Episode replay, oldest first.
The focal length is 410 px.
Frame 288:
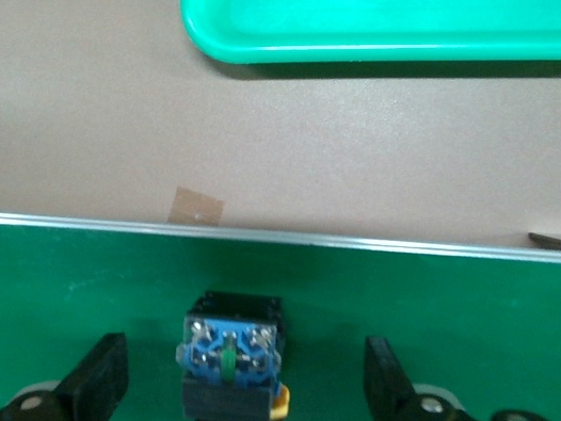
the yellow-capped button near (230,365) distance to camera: 140 mm.
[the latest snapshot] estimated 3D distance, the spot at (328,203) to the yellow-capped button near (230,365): 118 mm.
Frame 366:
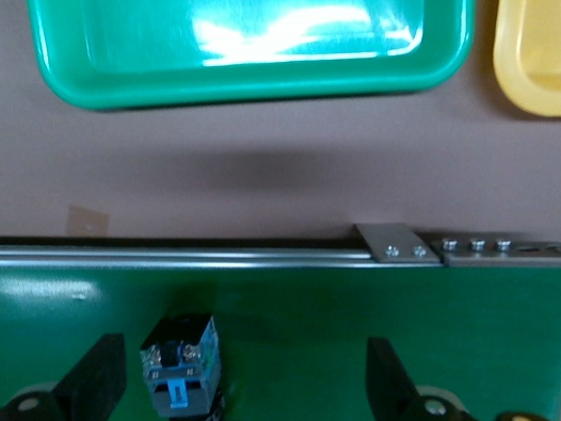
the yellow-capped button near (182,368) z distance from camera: 194 mm.
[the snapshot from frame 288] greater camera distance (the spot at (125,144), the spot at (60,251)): The spot at (125,144).
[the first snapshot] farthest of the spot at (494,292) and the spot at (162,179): The spot at (162,179).
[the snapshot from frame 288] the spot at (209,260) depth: 168 mm.
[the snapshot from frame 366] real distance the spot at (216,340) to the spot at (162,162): 123 mm.
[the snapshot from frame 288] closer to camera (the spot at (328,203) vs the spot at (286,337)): The spot at (286,337).
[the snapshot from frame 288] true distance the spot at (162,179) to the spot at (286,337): 123 mm.
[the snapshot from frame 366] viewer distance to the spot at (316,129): 267 mm.
